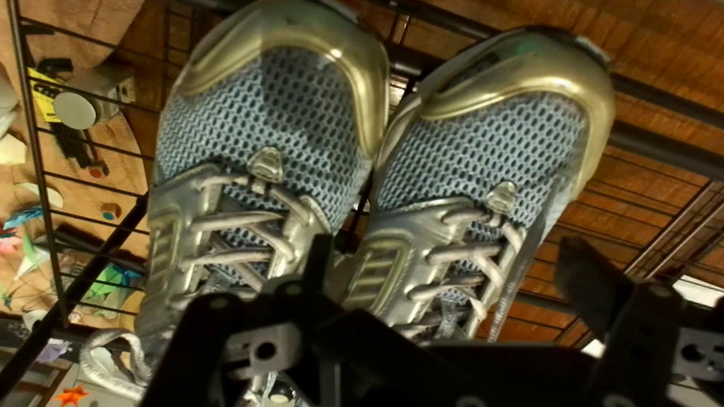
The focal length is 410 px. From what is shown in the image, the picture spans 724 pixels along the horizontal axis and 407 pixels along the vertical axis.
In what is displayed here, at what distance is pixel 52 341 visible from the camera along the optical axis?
29.68 inches

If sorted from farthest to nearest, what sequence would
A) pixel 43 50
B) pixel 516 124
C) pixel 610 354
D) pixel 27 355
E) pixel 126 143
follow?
pixel 126 143
pixel 43 50
pixel 27 355
pixel 516 124
pixel 610 354

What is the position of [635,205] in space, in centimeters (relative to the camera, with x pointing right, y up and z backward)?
(37.1, -0.1, -56.8)

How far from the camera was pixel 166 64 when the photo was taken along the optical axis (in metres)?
0.503

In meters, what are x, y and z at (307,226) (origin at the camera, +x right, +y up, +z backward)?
(-0.025, -0.009, -0.180)

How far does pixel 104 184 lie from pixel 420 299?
0.607 metres

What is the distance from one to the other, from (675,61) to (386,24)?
351mm

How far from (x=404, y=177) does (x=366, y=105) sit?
0.121 ft

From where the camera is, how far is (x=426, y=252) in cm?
17.8

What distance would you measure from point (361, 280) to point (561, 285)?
83 mm

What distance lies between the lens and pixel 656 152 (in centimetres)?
22.3

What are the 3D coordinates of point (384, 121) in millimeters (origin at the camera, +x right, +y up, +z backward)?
(9, 36, -177)

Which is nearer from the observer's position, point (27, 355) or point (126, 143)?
point (27, 355)

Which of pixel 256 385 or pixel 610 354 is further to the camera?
pixel 256 385

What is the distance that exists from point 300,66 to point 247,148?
42mm

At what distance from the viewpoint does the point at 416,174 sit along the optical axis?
18.0 cm

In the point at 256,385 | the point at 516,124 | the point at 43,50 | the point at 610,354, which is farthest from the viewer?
the point at 43,50

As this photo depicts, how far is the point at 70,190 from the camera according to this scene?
24.70 inches

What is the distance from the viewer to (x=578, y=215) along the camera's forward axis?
591mm

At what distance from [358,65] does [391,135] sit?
0.042m

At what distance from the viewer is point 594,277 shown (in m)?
0.133

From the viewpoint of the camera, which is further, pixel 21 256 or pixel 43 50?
pixel 21 256

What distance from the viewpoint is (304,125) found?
0.164 metres
